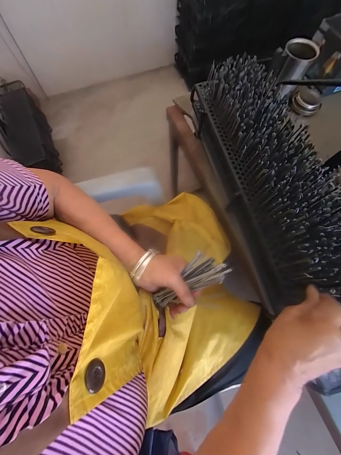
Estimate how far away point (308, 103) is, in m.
0.45
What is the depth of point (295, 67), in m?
0.39
